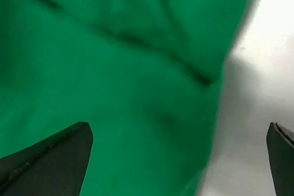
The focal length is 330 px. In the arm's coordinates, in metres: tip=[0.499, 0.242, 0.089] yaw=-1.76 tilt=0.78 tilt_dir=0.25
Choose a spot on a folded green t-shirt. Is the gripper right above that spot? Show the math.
Folded green t-shirt: at (109, 47)
Spot straight below the gripper: (226, 99)
Gap right in the image: about -0.083 m
Gap up in the image: about 0.032 m
Image right, in the arm's axes = (cos(yaw), sin(yaw)) = (cos(-1.76), sin(-1.76)) = (-0.188, -0.982)
Image up, in the arm's axes = (-sin(yaw), cos(yaw)) = (0.982, -0.188)
Move = gap right * image right + gap up * image up = -0.083 * (-0.188, -0.982) + 0.032 * (0.982, -0.188) = (0.047, 0.075) m
Target = tip + move = (0.499, 0.242) + (0.047, 0.075) = (0.546, 0.317) m
Distance to move = sqrt(0.047^2 + 0.075^2) = 0.089 m
Lined up (within 0.02 m)? 0.089 >= 0.02, so no
